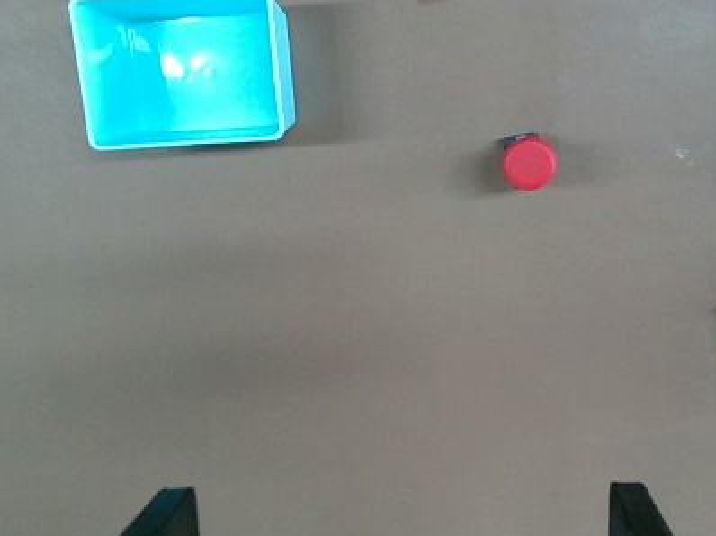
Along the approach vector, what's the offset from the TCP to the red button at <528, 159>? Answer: 0.346 meters.
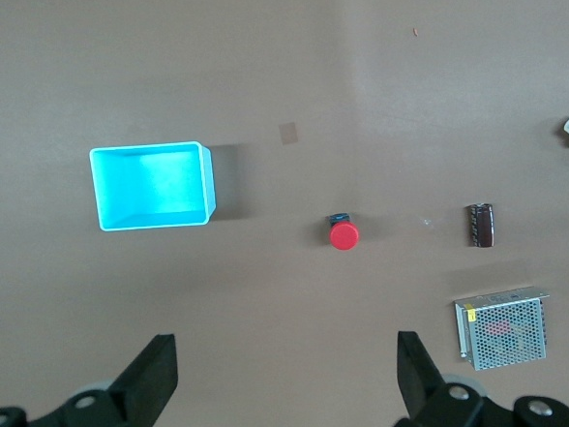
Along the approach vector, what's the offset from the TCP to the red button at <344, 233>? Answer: 0.328 meters.
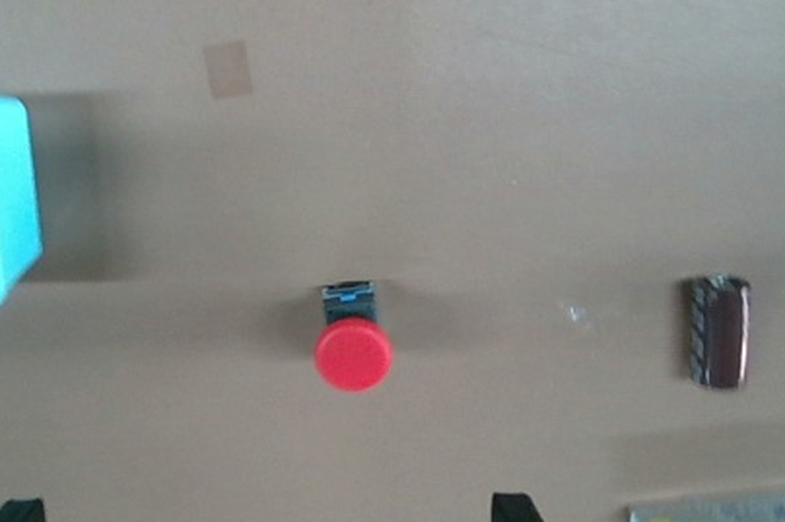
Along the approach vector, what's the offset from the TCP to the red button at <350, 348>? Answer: 0.209 meters.
